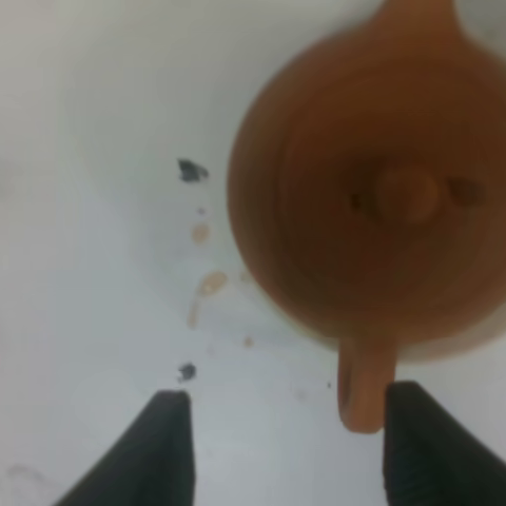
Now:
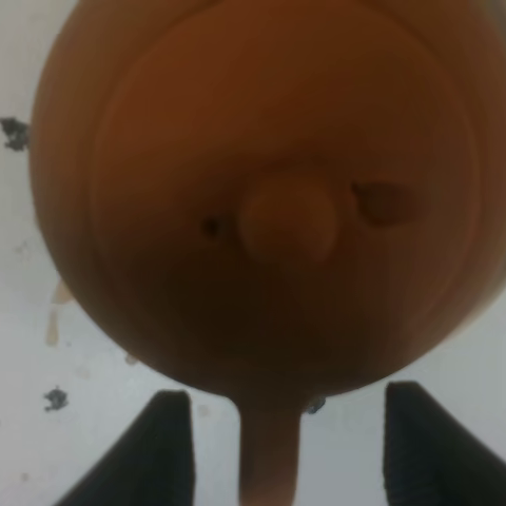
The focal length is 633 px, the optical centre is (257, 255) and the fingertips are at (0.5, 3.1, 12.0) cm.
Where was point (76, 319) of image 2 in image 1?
[211, 309]
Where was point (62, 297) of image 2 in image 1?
[204, 291]
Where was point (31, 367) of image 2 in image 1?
[171, 344]
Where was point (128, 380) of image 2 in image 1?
[244, 360]
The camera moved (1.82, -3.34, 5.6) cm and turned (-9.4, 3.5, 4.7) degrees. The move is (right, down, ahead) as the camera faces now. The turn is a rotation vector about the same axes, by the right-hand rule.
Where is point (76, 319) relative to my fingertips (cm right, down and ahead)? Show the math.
Same point in image 1: (211, 309)
Lens distortion: small
Corrected for the turn = (211, 309) rotated by (9.4, -3.5, -4.7) degrees = (172, 210)
Parallax in y = 210 - 319 = -109 px
Pixels from centre = 210 - 255 = -45 px
Depth = (focal length × move down - pixels from centre × move ahead) / parallax = (633 × (-3.34) - (-45) × 5.6) / (-109) = (-2114.22 - (-252)) / (-109) = -1862.22 / (-109) = 17.1 cm
Right of the camera = (x - centre x) × depth / focal length = (76 - 257) × 17.1 / 633 = -4.9 cm
Down from the camera = (y - centre y) × depth / focal length = (319 - 255) × 17.1 / 633 = 1.7 cm
Offset = (right, down, depth) - fingertips = (-4.9, 1.7, 17.1) - (0.5, 3.1, 12.0) = (-5.4, -1.4, 5.1) cm
Is that point where the fingertips would close? no
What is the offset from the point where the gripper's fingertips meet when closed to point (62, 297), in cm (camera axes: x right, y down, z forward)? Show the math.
Same point in image 1: (204, 291)
Lens distortion: small
Corrected for the turn = (204, 291) rotated by (9.4, -3.5, -4.7) degrees = (163, 193)
Parallax in y = 193 - 297 = -104 px
Pixels from centre = 193 - 255 = -62 px
Depth = (focal length × move down - pixels from centre × move ahead) / parallax = (633 × (-3.34) - (-62) × 5.6) / (-104) = (-2114.22 - (-347.2)) / (-104) = -1767.02 / (-104) = 17.0 cm
Right of the camera = (x - centre x) × depth / focal length = (62 - 257) × 17.0 / 633 = -5.2 cm
Down from the camera = (y - centre y) × depth / focal length = (297 - 255) × 17.0 / 633 = 1.1 cm
Offset = (right, down, depth) - fingertips = (-5.2, 1.1, 17.0) - (0.5, 3.1, 12.0) = (-5.7, -2.0, 5.0) cm
Is that point where the fingertips would close? no
